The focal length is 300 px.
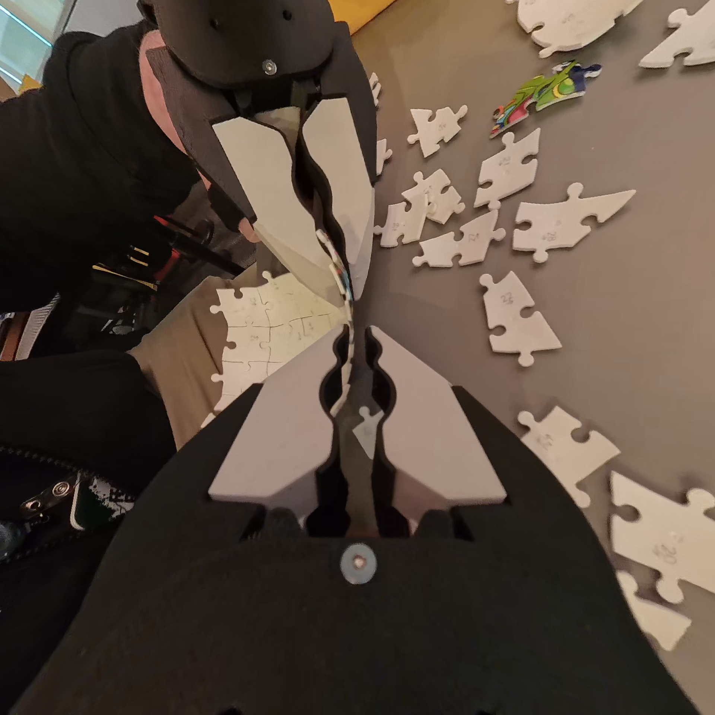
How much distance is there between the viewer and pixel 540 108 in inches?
5.74

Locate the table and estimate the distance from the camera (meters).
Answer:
(619,309), 0.115 meters

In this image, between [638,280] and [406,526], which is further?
[406,526]

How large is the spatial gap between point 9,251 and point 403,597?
1.269 ft

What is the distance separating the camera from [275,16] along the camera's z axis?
0.413ft

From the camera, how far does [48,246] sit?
0.859ft

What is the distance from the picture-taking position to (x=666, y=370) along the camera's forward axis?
104mm

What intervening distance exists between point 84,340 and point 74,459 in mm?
1653

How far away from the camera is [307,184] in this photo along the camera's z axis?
0.546 ft

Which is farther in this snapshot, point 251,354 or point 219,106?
point 251,354

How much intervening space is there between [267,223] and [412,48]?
0.642 feet

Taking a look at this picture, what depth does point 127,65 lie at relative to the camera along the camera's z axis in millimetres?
184

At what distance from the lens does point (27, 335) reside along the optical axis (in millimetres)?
397

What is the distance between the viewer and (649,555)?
95 mm

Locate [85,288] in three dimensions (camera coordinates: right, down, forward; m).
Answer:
(-0.319, -0.081, 0.352)

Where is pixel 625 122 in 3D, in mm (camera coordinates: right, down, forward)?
(114, -100, 128)

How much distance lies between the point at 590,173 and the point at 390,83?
167 mm

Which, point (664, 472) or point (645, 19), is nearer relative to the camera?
point (664, 472)
